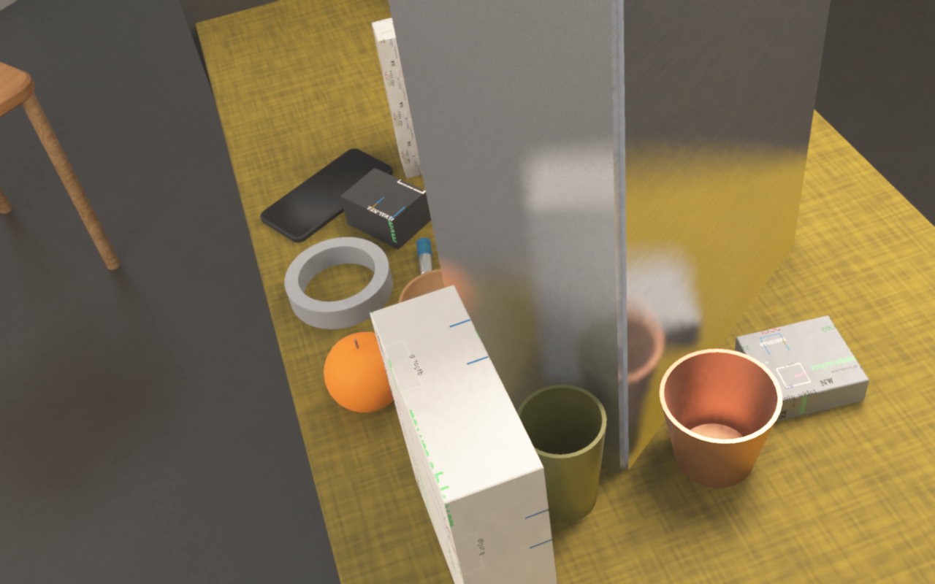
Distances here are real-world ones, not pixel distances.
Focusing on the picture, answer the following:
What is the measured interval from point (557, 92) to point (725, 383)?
1.088 feet

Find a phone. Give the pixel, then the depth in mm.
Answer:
(320, 196), 1095 mm

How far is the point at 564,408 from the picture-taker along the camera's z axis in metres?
0.771

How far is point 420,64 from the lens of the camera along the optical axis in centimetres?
64.1

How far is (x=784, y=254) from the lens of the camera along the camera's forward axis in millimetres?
957

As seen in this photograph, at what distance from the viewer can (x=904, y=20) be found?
240.7 centimetres

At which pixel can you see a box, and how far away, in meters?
(808, 366), 0.834 meters

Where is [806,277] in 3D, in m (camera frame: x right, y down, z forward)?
(0.314, -0.014, 0.941)

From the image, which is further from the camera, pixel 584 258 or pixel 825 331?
pixel 825 331

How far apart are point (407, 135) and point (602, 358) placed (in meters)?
0.436

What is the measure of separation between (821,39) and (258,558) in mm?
1182

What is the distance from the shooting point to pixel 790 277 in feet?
3.094

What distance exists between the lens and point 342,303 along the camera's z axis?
37.61 inches

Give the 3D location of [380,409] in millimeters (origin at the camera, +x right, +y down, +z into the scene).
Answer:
(-76, 103, 892)

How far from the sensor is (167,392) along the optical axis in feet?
6.130

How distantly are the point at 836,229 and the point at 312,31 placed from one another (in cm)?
73.3

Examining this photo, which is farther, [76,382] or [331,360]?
[76,382]

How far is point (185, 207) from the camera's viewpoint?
7.353 ft
